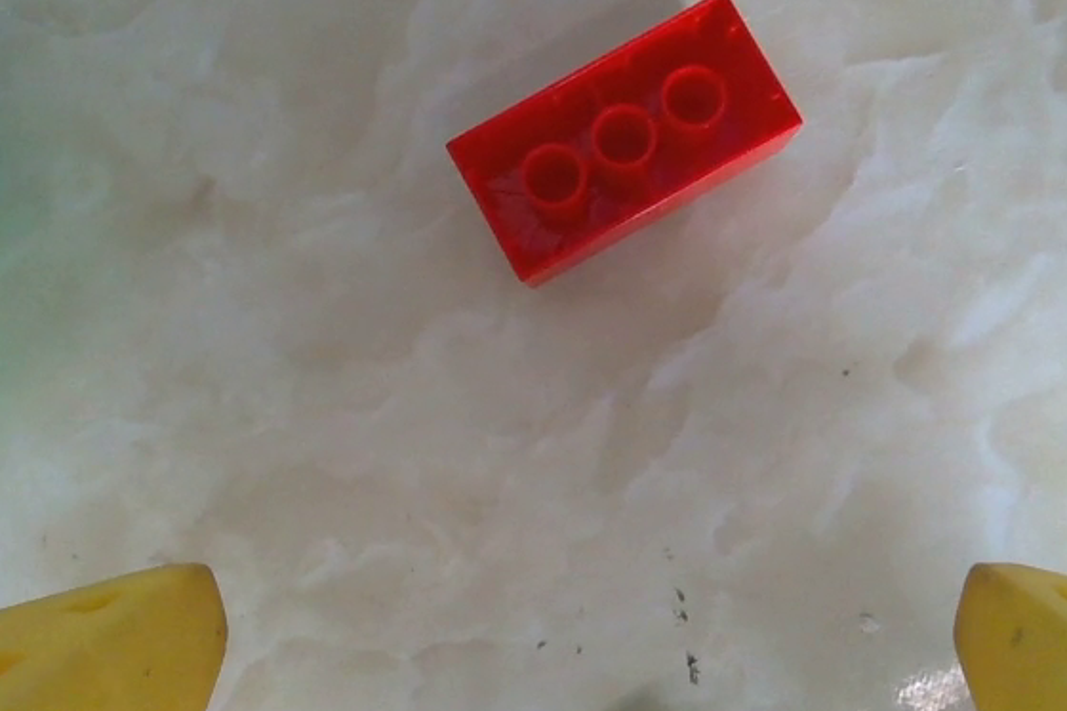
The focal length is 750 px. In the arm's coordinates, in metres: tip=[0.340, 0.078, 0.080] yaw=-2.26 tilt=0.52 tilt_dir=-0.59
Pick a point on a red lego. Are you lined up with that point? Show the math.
Red lego: pixel (677, 111)
Going straight down, the gripper lands at: (609, 502)
Offset right in the picture: about 0.015 m
Offset up in the picture: about 0.081 m
Picture right, in the arm's axes = (cos(yaw), sin(yaw)) = (cos(-2.26), sin(-2.26)) = (-0.636, -0.772)
Picture up, in the arm's axes = (-sin(yaw), cos(yaw)) = (0.772, -0.636)
Move = offset right * picture right + offset up * picture up = 0.015 * (-0.636, -0.772) + 0.081 * (0.772, -0.636) = (0.053, -0.063) m
Goal = tip + move = (0.340, 0.078) + (0.053, -0.063) = (0.393, 0.015) m
Distance to move = sqrt(0.053^2 + (-0.063)^2) = 0.082 m
Lined up (within 0.02 m)? 0.082 >= 0.02, so no
